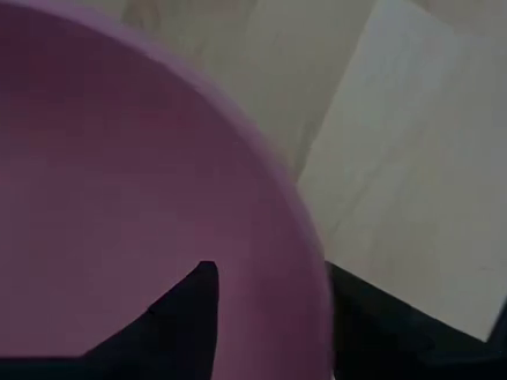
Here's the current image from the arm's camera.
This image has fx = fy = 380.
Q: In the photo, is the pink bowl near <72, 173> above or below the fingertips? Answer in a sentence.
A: The pink bowl near <72, 173> appears above the fingertips in the photo.
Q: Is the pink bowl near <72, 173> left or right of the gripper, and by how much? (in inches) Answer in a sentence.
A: Seen from the wrist camera, the pink bowl near <72, 173> is offset from the fingertips by 2.8 in to the left.
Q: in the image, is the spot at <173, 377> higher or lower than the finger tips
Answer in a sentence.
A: In the image, the spot at <173, 377> appears lower than the finger tips.
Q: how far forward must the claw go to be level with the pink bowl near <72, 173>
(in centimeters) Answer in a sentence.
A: The forward distance from the fingertips along the approach axis to the pink bowl near <72, 173> is 3.8 cm.
